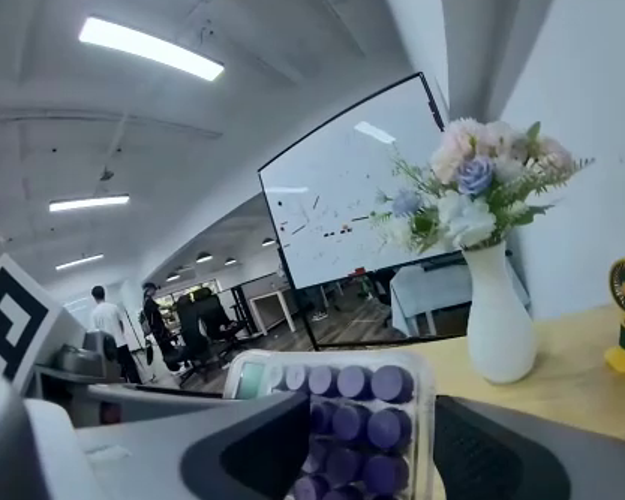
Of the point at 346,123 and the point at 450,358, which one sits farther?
the point at 346,123

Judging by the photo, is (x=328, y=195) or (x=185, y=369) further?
(x=185, y=369)

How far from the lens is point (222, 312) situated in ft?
11.379

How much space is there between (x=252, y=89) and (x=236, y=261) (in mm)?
4390

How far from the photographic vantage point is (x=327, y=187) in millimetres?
1265

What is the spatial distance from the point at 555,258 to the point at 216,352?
368.4cm

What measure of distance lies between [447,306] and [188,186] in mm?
4662

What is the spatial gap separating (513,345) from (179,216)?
17.404 ft

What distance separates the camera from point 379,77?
2124 mm

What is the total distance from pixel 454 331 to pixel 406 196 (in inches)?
72.96

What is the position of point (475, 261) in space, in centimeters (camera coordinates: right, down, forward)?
(19.4, 0.9, 22.5)

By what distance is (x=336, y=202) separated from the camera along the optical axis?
48.88 inches

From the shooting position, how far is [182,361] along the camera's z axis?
273.9 centimetres

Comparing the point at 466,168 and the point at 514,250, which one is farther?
the point at 514,250

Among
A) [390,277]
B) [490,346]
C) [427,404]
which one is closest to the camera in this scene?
[427,404]

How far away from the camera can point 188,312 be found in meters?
2.988

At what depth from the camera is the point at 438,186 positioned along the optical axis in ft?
0.762

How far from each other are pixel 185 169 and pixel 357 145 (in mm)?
4166

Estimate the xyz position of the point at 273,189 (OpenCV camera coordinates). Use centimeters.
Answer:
(-26.2, -39.9, 152.9)

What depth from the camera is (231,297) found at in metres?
3.886

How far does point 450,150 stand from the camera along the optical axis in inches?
8.00

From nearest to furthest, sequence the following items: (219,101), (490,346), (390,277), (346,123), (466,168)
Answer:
(466,168) < (490,346) < (346,123) < (390,277) < (219,101)

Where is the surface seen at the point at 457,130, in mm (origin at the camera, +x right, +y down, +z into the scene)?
(153, -142, 208)
